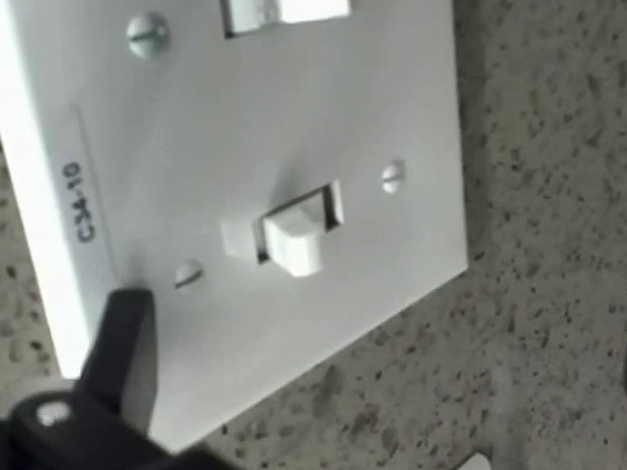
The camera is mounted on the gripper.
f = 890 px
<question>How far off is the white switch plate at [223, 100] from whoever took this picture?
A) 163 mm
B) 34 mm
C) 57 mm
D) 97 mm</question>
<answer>A)</answer>
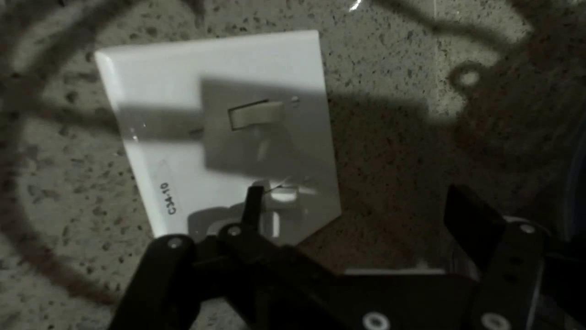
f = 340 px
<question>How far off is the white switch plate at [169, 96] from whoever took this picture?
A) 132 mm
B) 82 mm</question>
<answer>A)</answer>
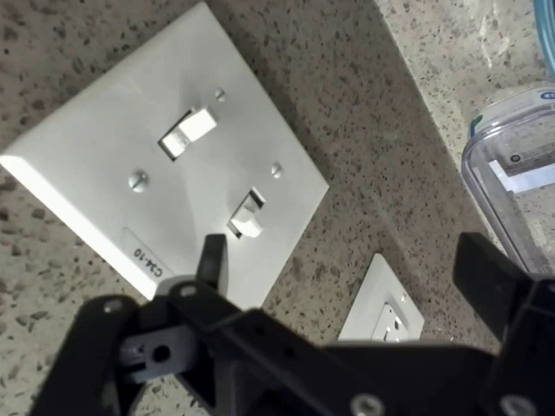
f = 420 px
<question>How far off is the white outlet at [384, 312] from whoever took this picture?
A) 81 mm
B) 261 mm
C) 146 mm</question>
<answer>B)</answer>
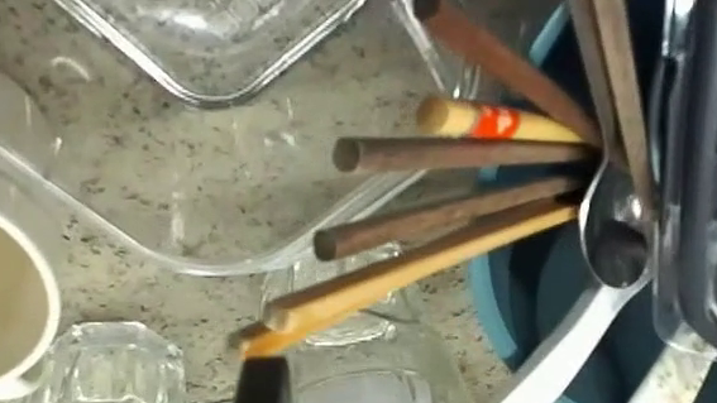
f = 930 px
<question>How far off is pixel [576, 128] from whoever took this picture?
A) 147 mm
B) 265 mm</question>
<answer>B)</answer>
